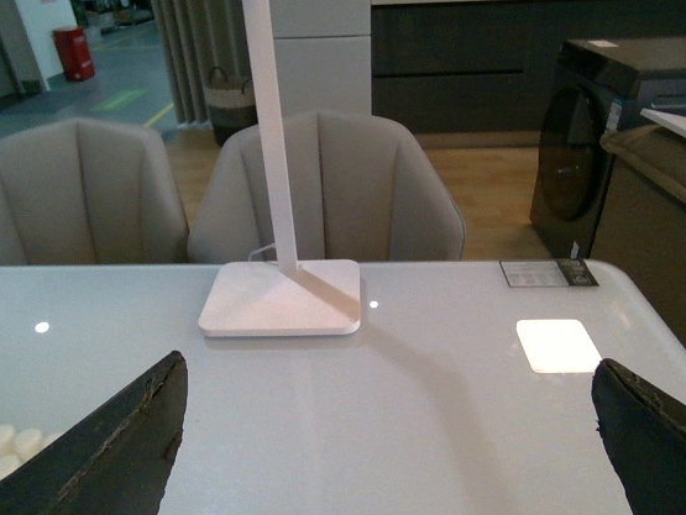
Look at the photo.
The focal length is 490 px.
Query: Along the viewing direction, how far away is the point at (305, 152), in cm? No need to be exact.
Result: 93 cm
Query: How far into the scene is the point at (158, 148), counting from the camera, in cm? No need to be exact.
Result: 94 cm
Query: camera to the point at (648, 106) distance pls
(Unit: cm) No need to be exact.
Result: 154 cm
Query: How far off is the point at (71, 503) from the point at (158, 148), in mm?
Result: 964 mm
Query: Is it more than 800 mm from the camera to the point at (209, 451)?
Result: no
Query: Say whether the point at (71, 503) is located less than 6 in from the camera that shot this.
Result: yes
